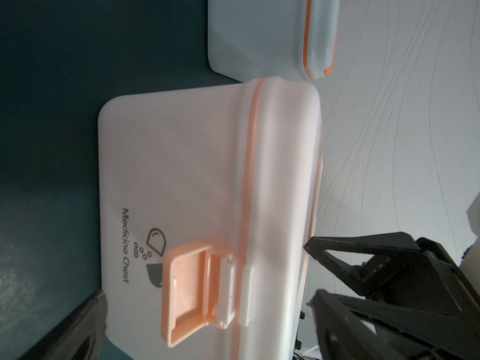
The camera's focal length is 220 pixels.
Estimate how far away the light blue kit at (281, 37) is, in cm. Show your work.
Real span: about 15.0 cm
Edge pixels: (207, 37), (335, 37)
Span in pixels = 335 - 207 = 128 px
Depth = focal length * real span / span in pixels = 220 * 15.0 / 128 = 25.8 cm
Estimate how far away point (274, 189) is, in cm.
10.5
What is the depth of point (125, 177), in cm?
15.1
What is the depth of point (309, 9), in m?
0.222
